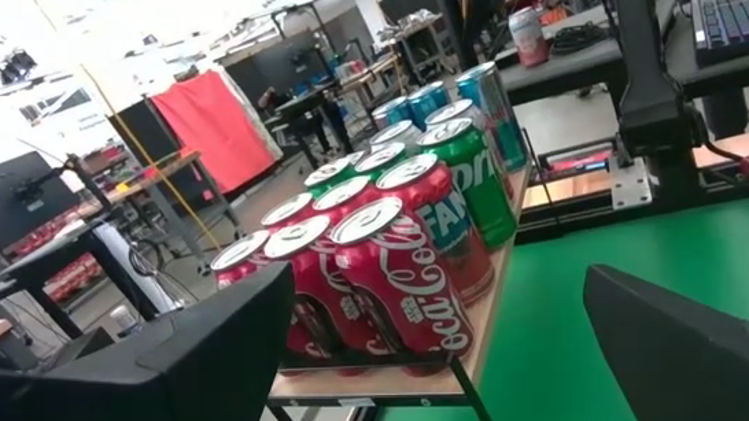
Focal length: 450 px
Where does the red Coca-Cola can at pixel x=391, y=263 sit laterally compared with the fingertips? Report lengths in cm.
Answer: Left: 1.6 centimeters.
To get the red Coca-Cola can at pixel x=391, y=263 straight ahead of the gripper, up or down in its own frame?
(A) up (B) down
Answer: (B)
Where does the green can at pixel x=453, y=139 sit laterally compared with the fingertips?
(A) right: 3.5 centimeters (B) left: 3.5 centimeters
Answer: (A)
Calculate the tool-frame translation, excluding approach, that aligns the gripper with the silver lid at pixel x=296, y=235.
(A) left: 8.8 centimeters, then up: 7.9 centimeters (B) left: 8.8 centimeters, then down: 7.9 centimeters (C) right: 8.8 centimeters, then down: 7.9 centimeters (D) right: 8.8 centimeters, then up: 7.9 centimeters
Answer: (B)
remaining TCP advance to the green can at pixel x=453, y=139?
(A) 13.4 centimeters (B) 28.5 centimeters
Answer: (B)
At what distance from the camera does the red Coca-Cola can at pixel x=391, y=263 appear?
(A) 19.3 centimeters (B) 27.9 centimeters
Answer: (B)
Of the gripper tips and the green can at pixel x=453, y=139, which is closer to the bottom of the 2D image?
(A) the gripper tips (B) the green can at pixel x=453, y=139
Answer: (A)
